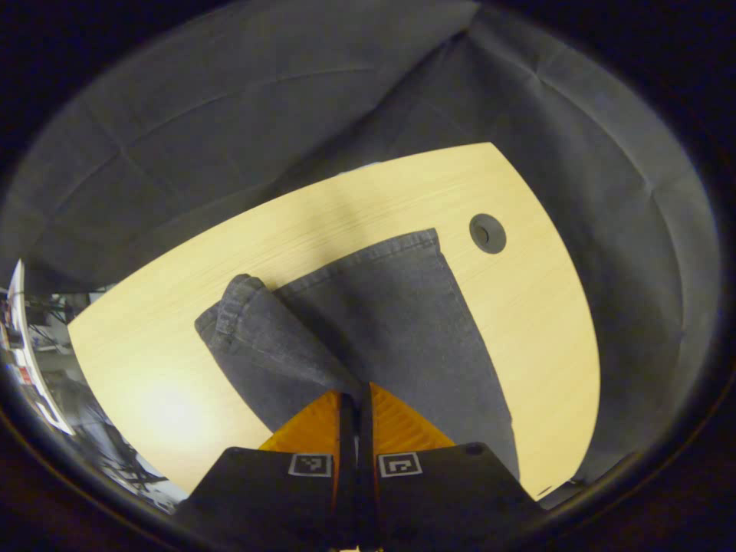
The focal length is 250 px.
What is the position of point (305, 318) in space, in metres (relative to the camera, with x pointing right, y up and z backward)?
(-0.048, -0.037, -0.181)

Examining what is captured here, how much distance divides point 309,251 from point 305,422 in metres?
0.15

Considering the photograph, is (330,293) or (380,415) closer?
(380,415)

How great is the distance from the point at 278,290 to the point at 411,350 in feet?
0.39

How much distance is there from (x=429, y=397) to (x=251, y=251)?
20.6cm

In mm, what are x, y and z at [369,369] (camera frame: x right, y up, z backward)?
(2, -81, -175)

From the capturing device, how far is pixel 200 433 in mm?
154

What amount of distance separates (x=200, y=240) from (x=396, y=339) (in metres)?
0.20

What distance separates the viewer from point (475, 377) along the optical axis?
7.13 inches

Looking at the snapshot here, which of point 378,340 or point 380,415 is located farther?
point 378,340

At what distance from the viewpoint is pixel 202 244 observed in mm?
190

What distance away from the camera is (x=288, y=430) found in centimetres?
7.3

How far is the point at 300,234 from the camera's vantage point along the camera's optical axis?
0.20 m

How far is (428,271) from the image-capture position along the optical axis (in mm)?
198

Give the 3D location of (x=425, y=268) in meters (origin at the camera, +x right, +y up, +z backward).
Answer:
(0.047, 0.007, -0.198)

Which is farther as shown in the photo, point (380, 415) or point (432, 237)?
point (432, 237)

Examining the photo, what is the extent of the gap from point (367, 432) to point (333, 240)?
0.17 m

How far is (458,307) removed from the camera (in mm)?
194

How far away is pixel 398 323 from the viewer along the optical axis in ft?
0.61

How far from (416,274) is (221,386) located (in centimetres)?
20.5

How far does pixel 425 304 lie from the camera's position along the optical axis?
0.19 meters
